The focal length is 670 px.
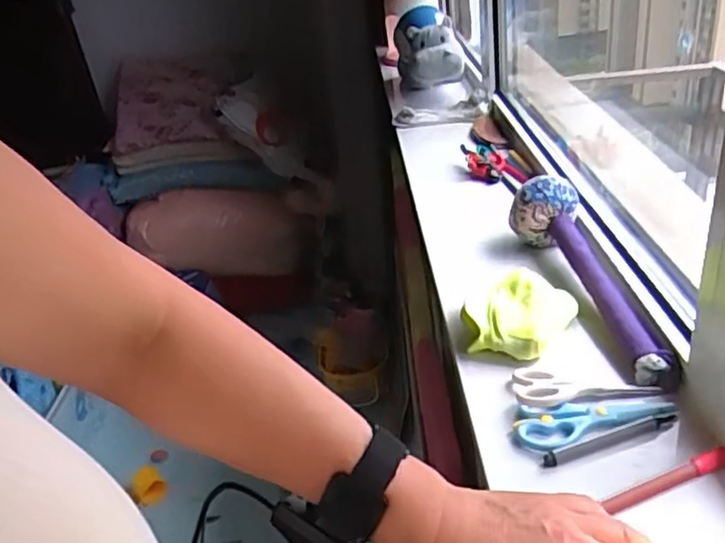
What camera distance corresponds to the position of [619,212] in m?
0.790

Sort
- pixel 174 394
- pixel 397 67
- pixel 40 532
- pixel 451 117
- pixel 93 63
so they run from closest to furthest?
pixel 40 532
pixel 174 394
pixel 451 117
pixel 397 67
pixel 93 63

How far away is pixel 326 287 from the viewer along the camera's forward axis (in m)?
2.287

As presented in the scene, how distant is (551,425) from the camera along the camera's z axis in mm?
557

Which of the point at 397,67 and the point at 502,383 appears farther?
the point at 397,67

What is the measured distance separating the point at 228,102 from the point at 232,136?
11.1cm

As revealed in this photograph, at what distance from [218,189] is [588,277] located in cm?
182.2

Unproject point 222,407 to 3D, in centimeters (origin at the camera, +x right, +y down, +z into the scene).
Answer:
(-8.1, 7.9, 38.5)

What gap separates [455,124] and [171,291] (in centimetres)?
94.2

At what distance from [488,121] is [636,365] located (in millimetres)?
685

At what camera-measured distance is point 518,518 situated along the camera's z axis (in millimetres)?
403

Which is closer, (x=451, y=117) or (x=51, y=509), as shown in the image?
(x=51, y=509)

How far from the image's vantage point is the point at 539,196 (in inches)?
30.55

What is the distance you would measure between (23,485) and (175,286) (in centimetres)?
21.0

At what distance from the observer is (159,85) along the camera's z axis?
2357 mm

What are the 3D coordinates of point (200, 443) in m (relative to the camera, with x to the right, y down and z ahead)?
(-0.094, 0.100, 0.388)

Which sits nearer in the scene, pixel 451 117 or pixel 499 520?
pixel 499 520

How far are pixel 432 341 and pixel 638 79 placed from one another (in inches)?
37.62

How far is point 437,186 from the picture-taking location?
1.354 metres

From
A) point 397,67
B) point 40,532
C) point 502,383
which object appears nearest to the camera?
point 40,532

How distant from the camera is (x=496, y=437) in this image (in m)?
0.567

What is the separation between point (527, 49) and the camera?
138.9 centimetres

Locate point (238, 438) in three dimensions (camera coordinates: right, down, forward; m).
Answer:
(-0.072, 0.097, 0.387)
